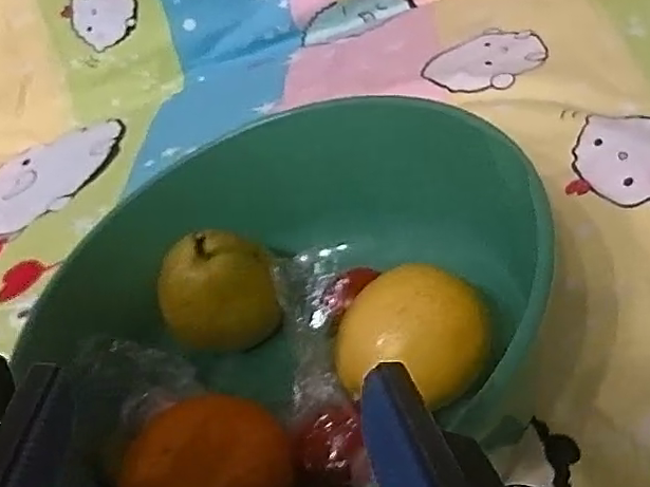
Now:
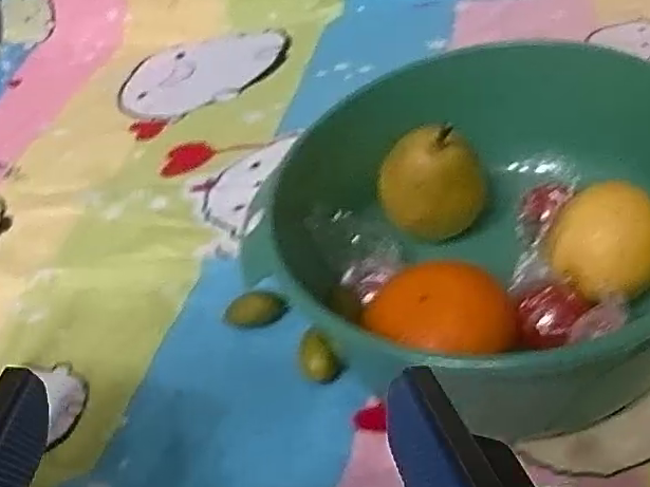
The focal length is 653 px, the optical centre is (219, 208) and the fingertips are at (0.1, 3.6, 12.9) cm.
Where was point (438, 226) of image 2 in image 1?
[229, 340]
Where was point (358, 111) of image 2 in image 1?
[133, 219]
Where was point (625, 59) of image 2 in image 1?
[418, 108]
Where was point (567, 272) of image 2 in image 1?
[352, 389]
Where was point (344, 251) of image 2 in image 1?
[127, 384]
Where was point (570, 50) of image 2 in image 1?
[357, 108]
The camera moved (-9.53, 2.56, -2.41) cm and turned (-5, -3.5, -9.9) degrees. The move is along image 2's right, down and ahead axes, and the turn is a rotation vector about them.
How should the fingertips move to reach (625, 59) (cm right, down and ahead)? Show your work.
In image 1: (418, 108)
Lens distortion: too large to triangulate
Depth by eye ~ 26.7 cm
Right of the camera ~ 19.7 cm
Down from the camera ~ -7.2 cm
Offset = (right, down, depth) - fingertips = (19.7, -7.2, 26.7) - (0.1, 3.6, 12.9) = (19.6, -10.8, 13.8) cm
Is that point where the fingertips would close? no
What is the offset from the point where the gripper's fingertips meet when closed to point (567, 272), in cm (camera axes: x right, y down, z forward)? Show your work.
In image 1: (352, 389)
Lens distortion: too large to triangulate
Depth by eye ~ 24.5 cm
Right of the camera ~ 14.6 cm
Down from the camera ~ 2.7 cm
Offset = (right, down, depth) - fingertips = (14.6, 2.7, 24.5) - (0.1, 3.6, 12.9) = (14.5, -0.9, 11.6) cm
Is that point where the fingertips would close? no
